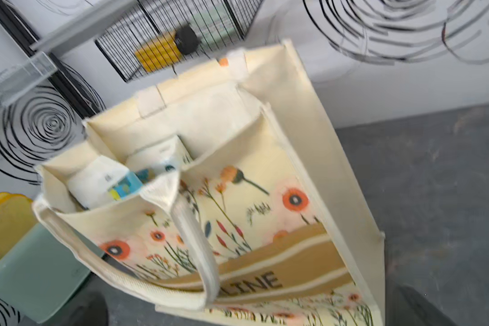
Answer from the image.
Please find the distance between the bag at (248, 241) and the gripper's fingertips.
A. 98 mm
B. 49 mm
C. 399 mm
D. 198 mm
D.
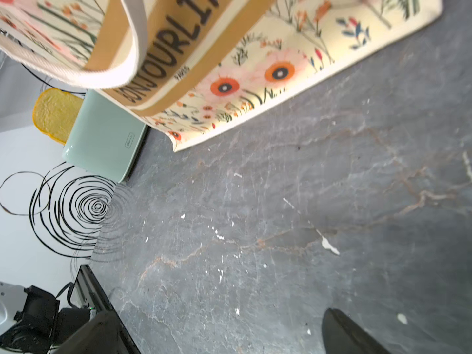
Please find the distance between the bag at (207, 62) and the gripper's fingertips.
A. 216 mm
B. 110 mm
A.
